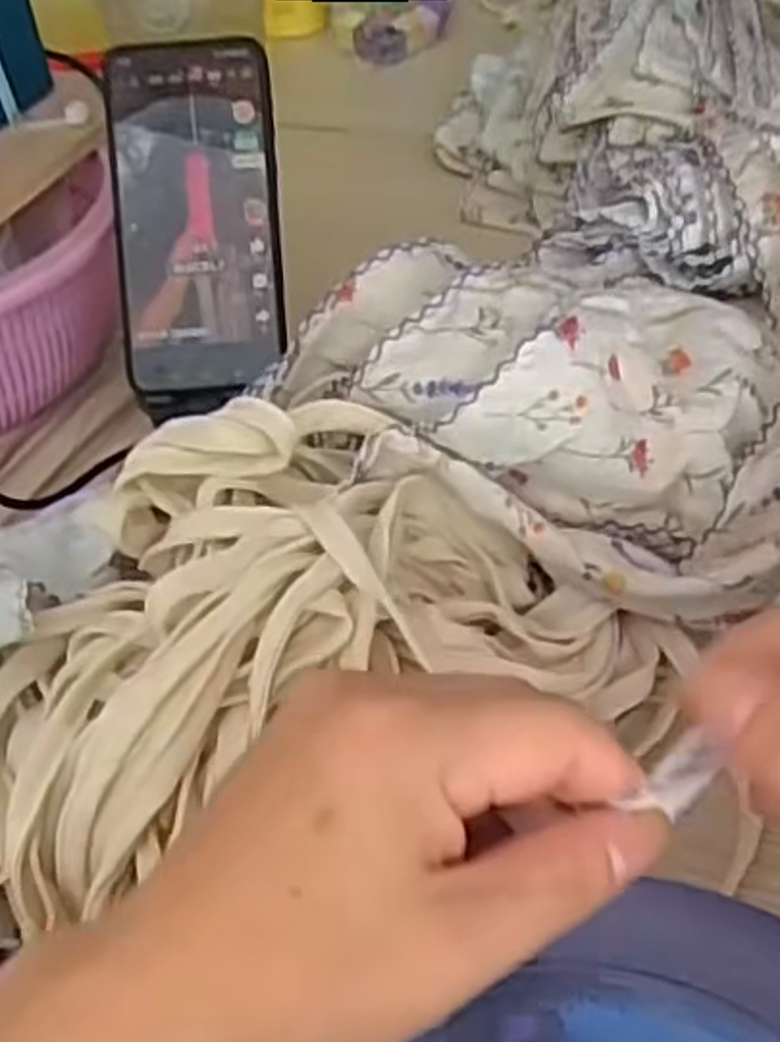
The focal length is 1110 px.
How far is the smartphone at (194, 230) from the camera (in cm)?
51.0
